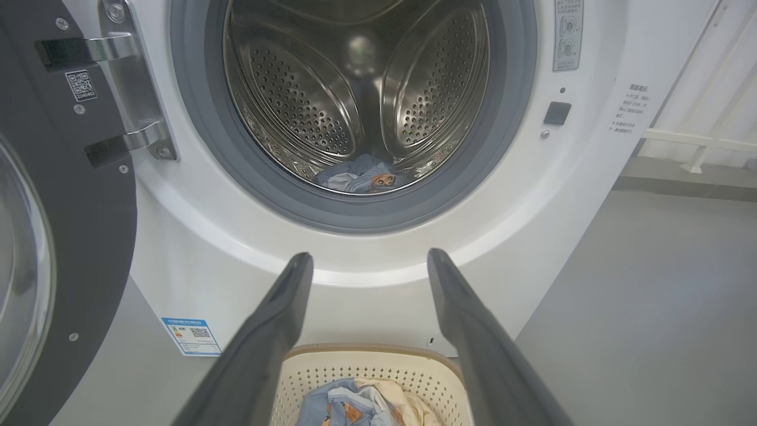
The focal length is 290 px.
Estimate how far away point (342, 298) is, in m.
0.403
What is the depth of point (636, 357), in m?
0.541
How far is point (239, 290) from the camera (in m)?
0.382
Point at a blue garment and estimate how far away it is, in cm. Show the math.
Pixel: (329, 400)
Endpoints: (303, 402), (386, 402)
Size in pixels = 386 − 303 = 83 px
Real size ≈ 12.1 cm
Depth = focal length × real size / size in pixels = 290 × 12.1 / 83 = 42.3 cm
